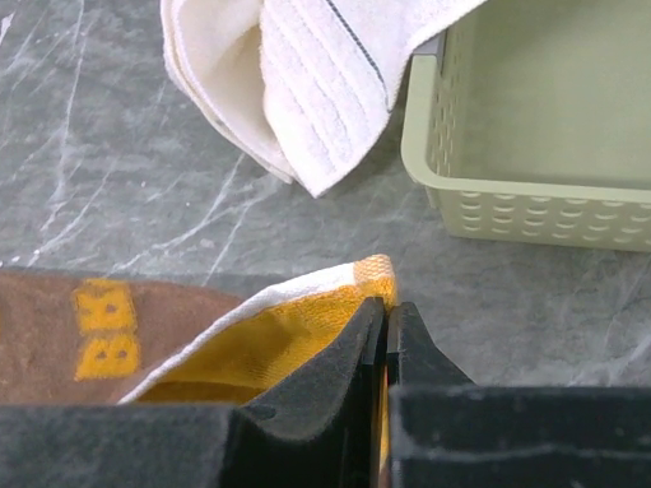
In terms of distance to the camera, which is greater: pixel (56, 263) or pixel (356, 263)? pixel (56, 263)
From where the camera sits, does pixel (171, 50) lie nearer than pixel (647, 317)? no
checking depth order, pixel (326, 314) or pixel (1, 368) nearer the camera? pixel (326, 314)
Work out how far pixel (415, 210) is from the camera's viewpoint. ~30.7 centimeters
